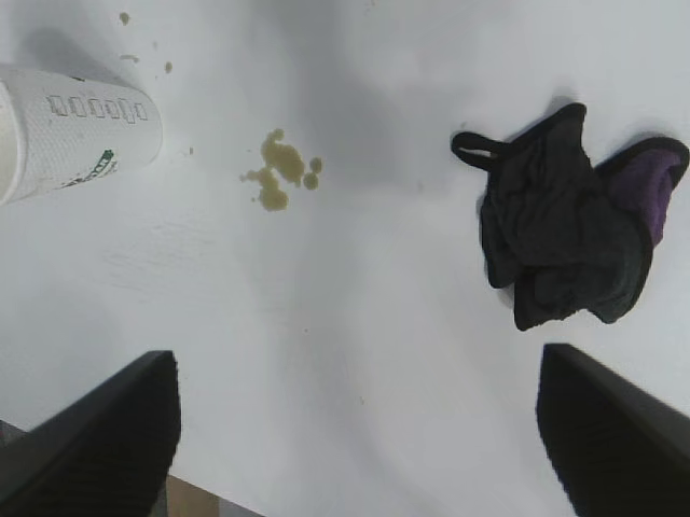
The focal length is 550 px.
The distance between the lens and the spot at pixel x=497, y=273 is 290 millimetres.
Relative to the camera, the spot at pixel x=403, y=122 sits at a depth of 313 millimetres.
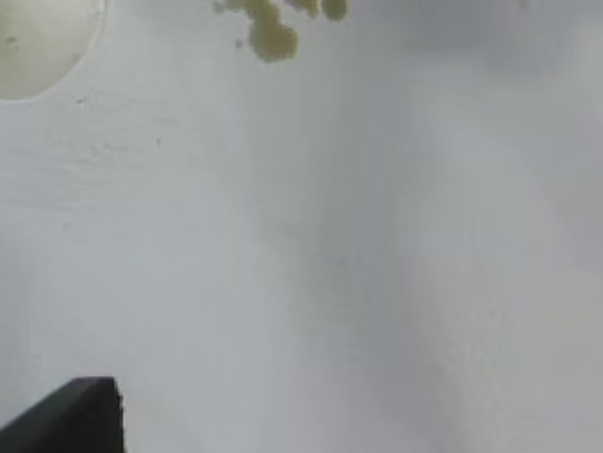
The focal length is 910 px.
The distance between the lens and the spot at pixel x=343, y=123 is 346 millimetres.
Relative to the camera, the spot at pixel x=200, y=131 sits at a depth of 381 millimetres.
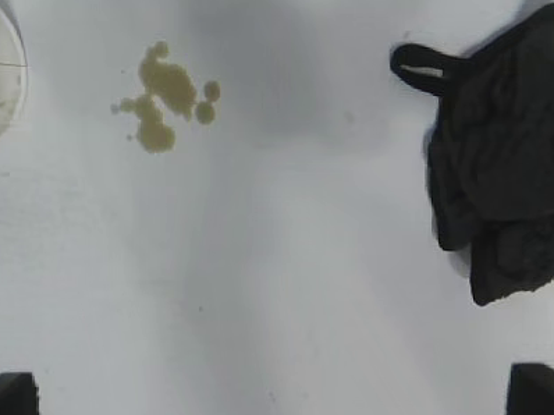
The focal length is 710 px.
The distance between the lens and the spot at pixel x=430, y=165 is 297 millimetres.
Relative to the camera, the spot at pixel x=458, y=286 sits at a depth of 309 millimetres.
